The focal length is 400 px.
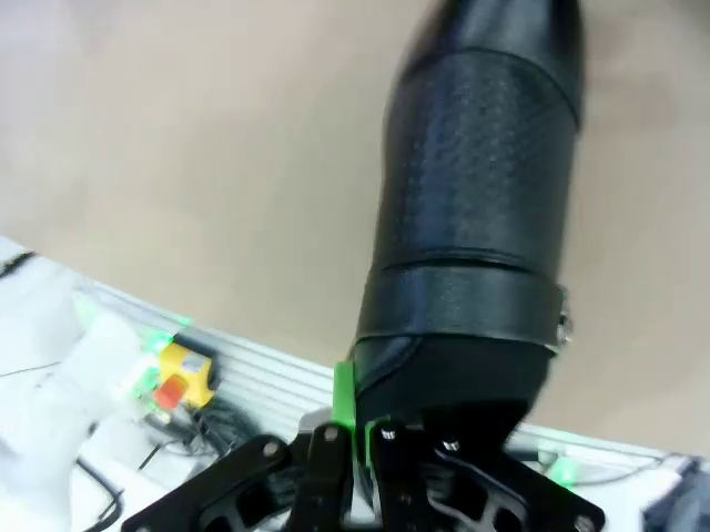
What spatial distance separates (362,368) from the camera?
0.116m

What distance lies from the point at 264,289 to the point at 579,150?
0.718ft

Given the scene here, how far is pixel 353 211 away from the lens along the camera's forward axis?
0.754ft

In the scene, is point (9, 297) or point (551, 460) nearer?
point (551, 460)

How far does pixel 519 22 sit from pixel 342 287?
188mm

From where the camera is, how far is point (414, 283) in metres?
0.110

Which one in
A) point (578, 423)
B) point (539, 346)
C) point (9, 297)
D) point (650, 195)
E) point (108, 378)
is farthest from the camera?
point (9, 297)

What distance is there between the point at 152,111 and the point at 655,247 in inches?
12.70

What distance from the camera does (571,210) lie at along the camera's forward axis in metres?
0.190

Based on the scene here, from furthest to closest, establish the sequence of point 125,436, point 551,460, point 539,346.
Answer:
point 125,436
point 551,460
point 539,346

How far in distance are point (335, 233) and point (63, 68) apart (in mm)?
262

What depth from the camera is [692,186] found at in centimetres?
15.8

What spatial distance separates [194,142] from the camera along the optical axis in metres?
0.236

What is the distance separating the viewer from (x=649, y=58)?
0.137m

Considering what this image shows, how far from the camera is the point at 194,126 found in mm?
230

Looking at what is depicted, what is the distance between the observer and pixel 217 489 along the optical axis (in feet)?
0.271

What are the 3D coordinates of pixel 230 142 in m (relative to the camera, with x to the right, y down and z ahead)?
(-0.075, -0.078, 0.229)

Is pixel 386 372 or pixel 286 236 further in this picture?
pixel 286 236

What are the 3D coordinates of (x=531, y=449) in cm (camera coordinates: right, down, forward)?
(24.5, 24.5, 47.9)

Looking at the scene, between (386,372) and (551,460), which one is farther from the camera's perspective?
(551,460)

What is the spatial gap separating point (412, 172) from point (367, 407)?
71 millimetres

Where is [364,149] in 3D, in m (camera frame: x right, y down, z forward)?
(0.006, -0.065, 0.209)

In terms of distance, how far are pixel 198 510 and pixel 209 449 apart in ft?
2.332
